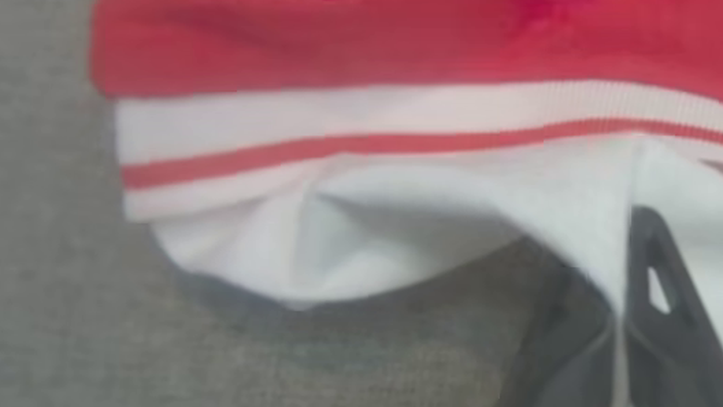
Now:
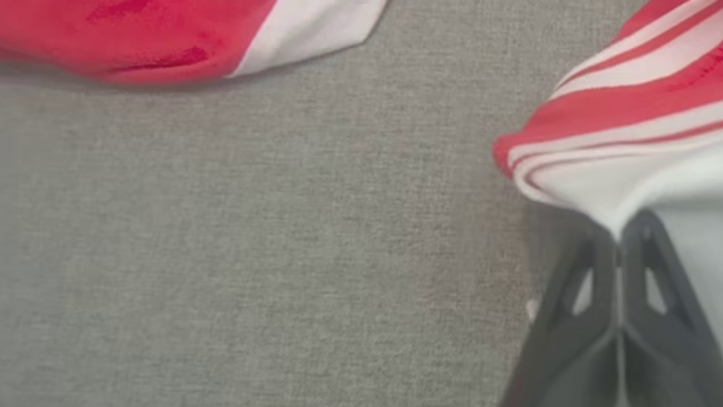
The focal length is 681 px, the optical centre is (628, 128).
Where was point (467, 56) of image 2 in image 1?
out of view
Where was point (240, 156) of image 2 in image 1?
out of view
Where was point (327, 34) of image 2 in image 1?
out of view
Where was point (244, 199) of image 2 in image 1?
out of view
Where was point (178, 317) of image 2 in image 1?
out of view
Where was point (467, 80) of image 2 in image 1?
out of view
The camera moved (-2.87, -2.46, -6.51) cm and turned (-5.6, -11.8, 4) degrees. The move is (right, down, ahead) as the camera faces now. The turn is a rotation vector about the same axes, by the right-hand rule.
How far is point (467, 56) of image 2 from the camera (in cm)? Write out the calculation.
Same point in image 1: out of view, so can't triangulate
Depth by eye ≈ 21.9 cm
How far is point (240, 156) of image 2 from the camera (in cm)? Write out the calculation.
Same point in image 1: out of view, so can't triangulate
Depth by eye ≈ 20.2 cm
